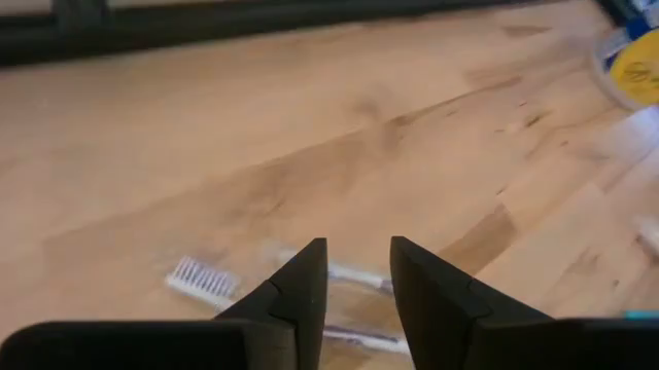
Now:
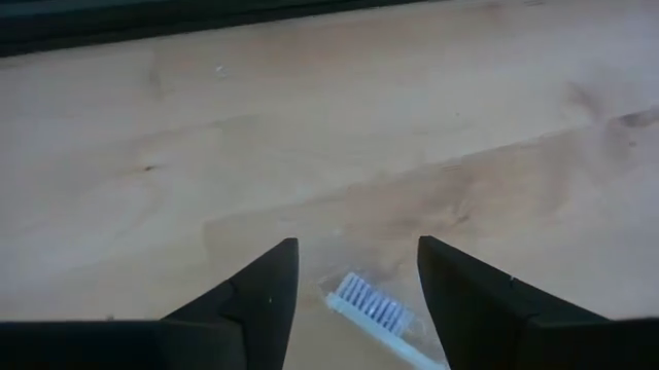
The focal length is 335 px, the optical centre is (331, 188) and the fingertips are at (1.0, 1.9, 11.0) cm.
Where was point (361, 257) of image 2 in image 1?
[196, 244]
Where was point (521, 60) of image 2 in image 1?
[318, 82]
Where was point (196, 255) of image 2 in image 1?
[36, 268]
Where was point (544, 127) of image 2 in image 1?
[333, 132]
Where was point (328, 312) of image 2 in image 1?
[168, 290]
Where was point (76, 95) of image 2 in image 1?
out of view
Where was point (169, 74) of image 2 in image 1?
out of view
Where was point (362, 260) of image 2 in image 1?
[196, 246]
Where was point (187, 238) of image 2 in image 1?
[26, 256]
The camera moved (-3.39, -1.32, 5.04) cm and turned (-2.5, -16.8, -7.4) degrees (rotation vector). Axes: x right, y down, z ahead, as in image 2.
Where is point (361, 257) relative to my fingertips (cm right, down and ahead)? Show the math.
Match in image 1: (196, 244)
Lens distortion: small
Corrected for the turn = (196, 244) rotated by (2.5, 16.8, 7.4) degrees = (296, 215)
Parallax in x = 296 − 361 = -65 px
Pixels from centre = 296 − 331 = -35 px
Depth = (focal length × move right − pixels from centre × move ahead) ÷ parallax = (335 × (-3.39) − (-35) × 5.04) ÷ (-65) = (-1135.65 − (-176.4)) ÷ (-65) = -959.25 ÷ (-65) = 14.8 cm
Right of the camera = (x − centre x) × depth ÷ focal length = (361 − 331) × 14.8 ÷ 335 = 1.3 cm
Down from the camera = (y − centre y) × depth ÷ focal length = (257 − 188) × 14.8 ÷ 335 = 3.0 cm
From the fingertips = (right, down, depth) − fingertips = (1.3, 3.0, 14.8) − (1.0, 1.9, 11.0) = (0.3, 1.1, 3.8) cm
Is that point where the fingertips would close? no
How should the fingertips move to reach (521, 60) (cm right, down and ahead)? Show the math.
Match in image 1: (318, 82)
Lens distortion: small
Corrected for the turn = (318, 82) rotated by (2.5, 16.8, 7.4) degrees = (434, 67)
Parallax in x = 434 − 521 = -87 px
Pixels from centre = 434 − 331 = 103 px
Depth = (focal length × move right − pixels from centre × move ahead) ÷ parallax = (335 × (-3.39) − 103 × 5.04) ÷ (-87) = (-1135.65 − 519.12) ÷ (-87) = -1654.77 ÷ (-87) = 19.0 cm
Right of the camera ≈ 10.9 cm
Down from the camera ≈ -7.4 cm
From the fingertips = (right, down, depth) − fingertips = (10.9, -7.4, 19.0) − (1.0, 1.9, 11.0) = (9.9, -9.3, 8.0) cm
Is that point where the fingertips would close? no
